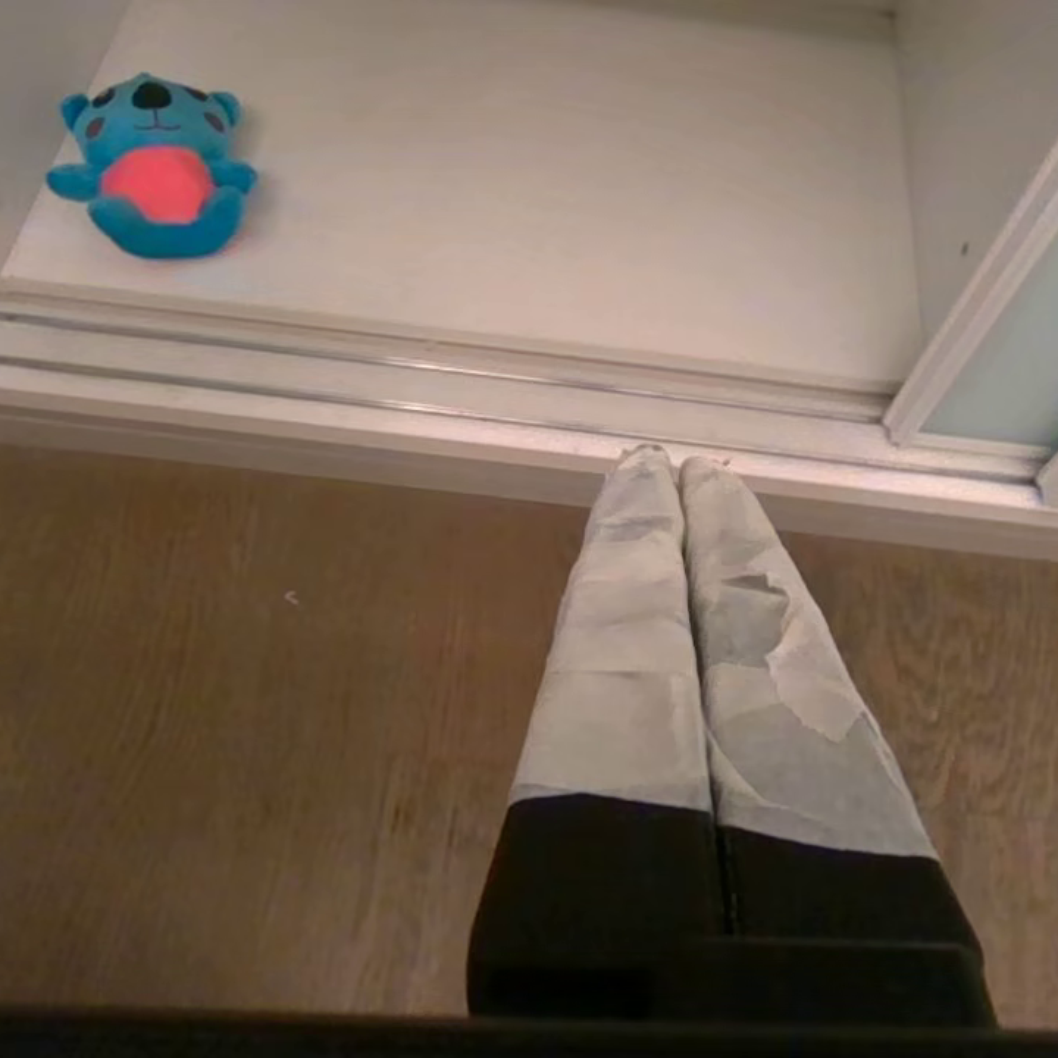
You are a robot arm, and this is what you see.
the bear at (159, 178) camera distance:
70 centimetres
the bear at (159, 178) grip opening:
12 centimetres
